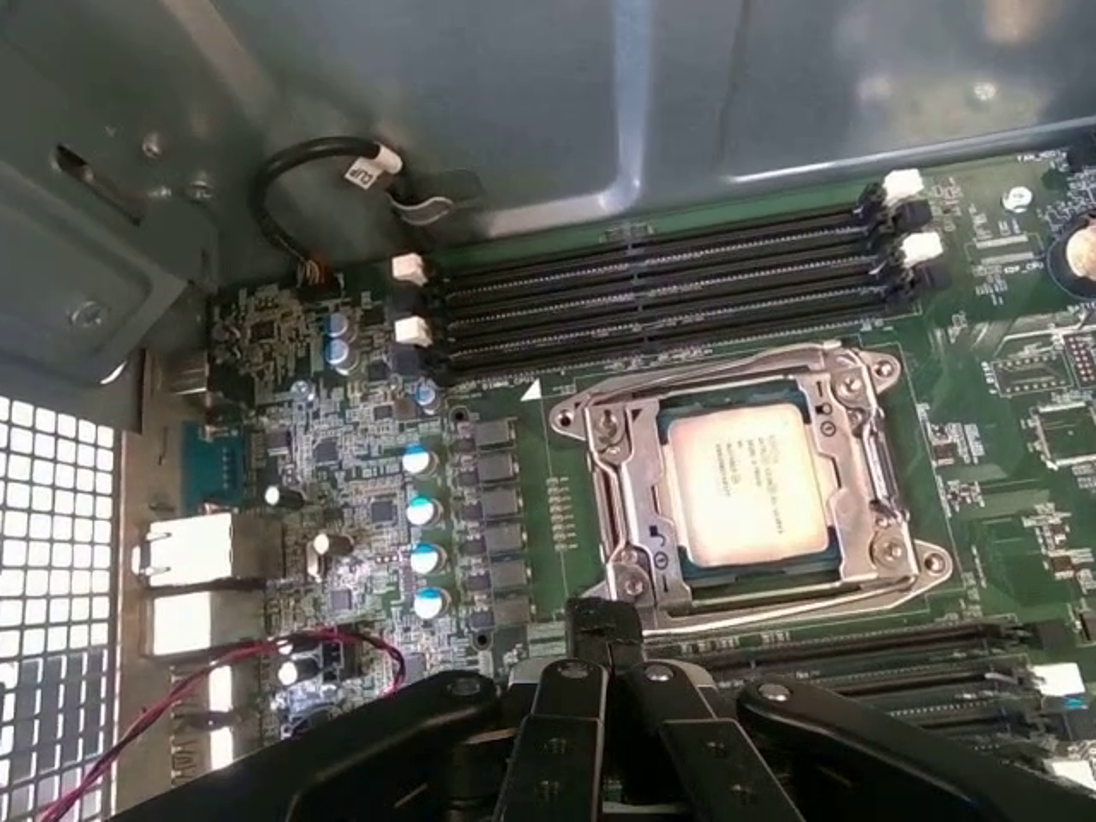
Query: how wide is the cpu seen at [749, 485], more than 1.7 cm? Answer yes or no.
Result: Yes.
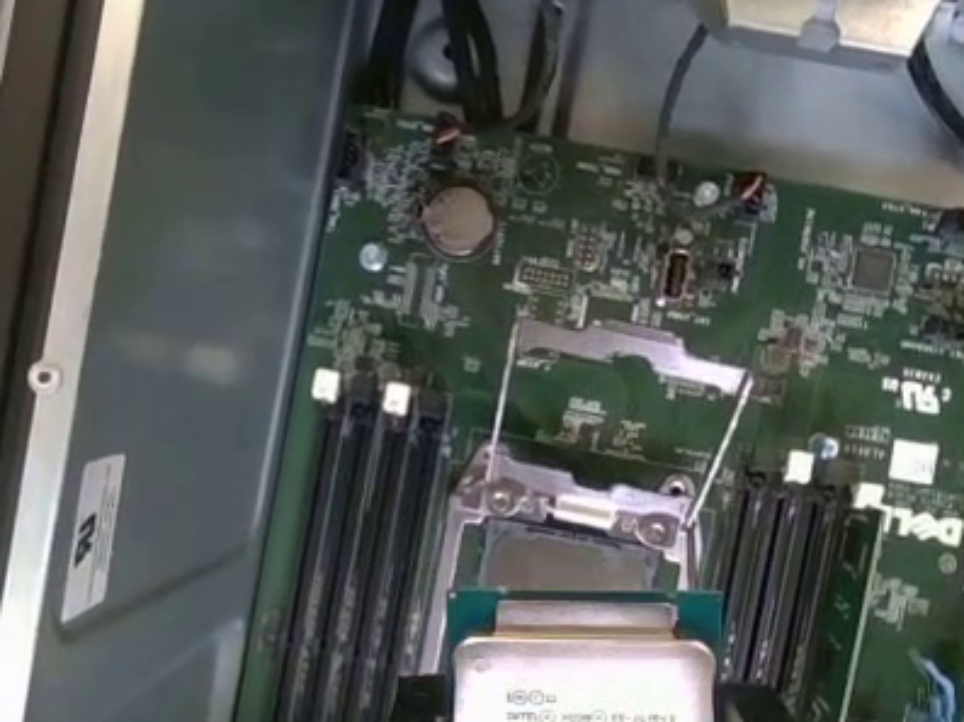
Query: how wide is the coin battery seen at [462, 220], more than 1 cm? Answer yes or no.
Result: Yes.
